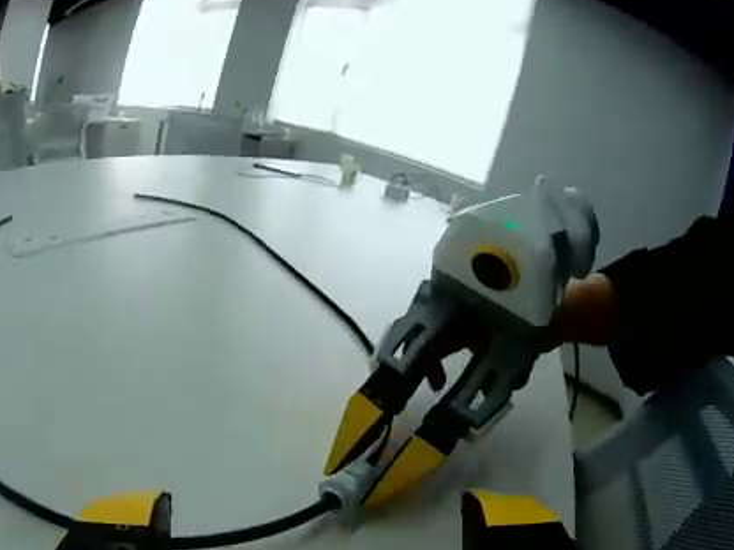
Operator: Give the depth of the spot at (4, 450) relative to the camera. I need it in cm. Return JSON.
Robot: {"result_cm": 10.8}
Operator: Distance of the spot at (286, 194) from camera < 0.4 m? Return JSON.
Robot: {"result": false}
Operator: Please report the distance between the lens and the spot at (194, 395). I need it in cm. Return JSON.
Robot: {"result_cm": 21.2}
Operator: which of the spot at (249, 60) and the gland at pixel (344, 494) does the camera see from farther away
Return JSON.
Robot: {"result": "spot at (249, 60)"}
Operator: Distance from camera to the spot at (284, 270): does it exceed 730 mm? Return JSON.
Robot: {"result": false}
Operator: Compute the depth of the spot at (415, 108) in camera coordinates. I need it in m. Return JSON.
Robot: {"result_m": 2.389}
